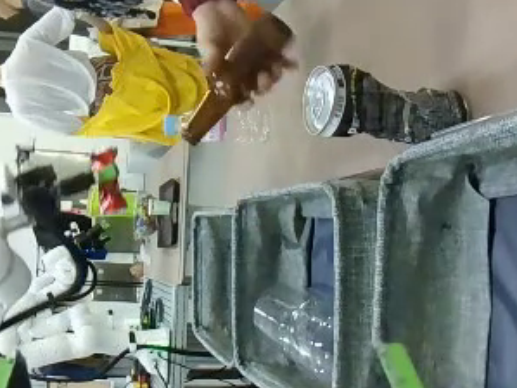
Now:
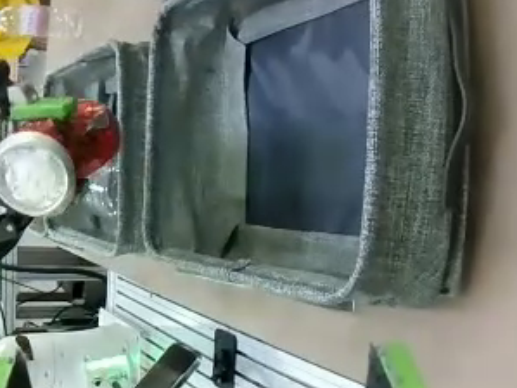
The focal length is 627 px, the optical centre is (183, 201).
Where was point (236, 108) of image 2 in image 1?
[476, 273]
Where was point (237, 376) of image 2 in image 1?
out of view
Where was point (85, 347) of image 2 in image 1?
out of view
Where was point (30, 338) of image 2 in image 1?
out of view
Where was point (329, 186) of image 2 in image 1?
out of view
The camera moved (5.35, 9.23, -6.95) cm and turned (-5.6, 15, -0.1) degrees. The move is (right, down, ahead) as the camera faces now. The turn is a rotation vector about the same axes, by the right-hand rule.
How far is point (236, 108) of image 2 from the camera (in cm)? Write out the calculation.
In image 1: (476, 273)
Lens distortion: too large to triangulate
Estimated depth ≈ 55.2 cm
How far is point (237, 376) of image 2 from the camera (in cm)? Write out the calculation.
In image 1: out of view, so can't triangulate
Estimated depth ≈ 83.0 cm
